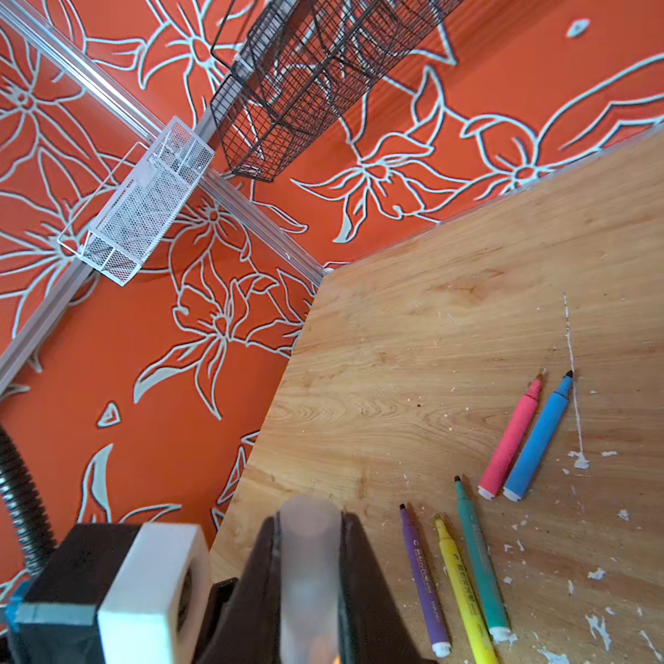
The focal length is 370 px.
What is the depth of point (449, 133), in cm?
55.0
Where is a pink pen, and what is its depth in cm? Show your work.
Pixel: (498, 466)
Endpoints: (484, 497), (541, 378)
Span in the image = √((541 − 484)² + (497 − 378)²) = 132 px
Physical span ≈ 12.1 cm
Depth = focal length × physical span ÷ span in the image = 370 × 12.1 ÷ 132 = 33.9 cm
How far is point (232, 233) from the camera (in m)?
0.84
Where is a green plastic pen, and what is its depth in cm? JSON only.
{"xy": [495, 614], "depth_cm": 28.9}
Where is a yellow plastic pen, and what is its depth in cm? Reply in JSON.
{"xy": [451, 554], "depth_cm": 33.6}
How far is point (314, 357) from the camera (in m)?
0.74
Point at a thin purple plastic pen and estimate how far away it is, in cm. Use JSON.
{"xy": [421, 572], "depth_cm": 35.0}
